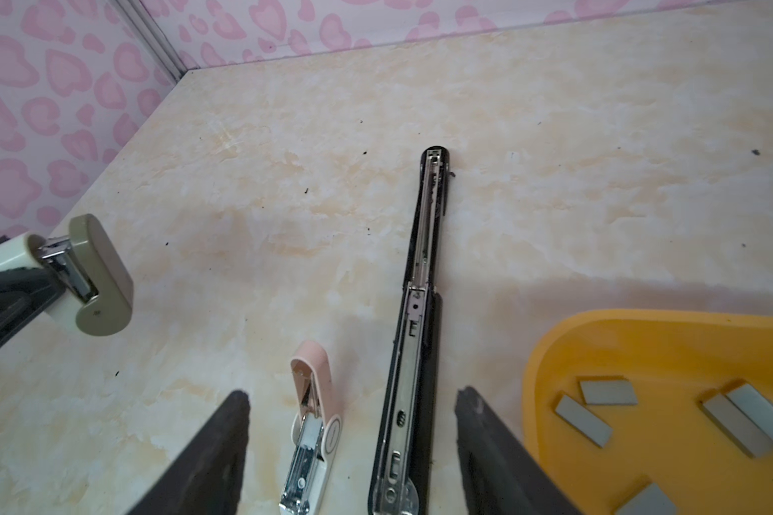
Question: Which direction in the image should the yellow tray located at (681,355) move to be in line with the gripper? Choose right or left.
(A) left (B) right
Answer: (A)

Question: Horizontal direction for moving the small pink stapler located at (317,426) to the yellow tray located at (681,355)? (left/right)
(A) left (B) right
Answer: (B)

